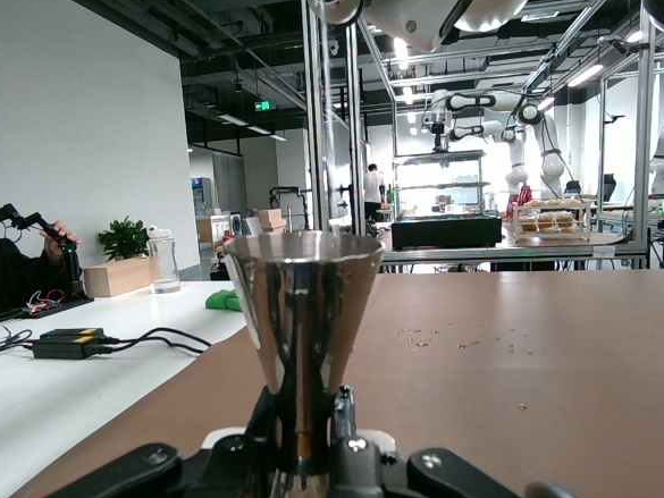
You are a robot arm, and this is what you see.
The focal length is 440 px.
measured depth of the spot at x=275, y=294: 11.6 centimeters
farther from lens, the spot at x=480, y=362 or the spot at x=398, y=326: the spot at x=398, y=326
Euclidean distance the spot at x=480, y=362 to the spot at x=457, y=440: 22.2 centimeters
the spot at x=393, y=292 distance from lens: 113.8 centimeters
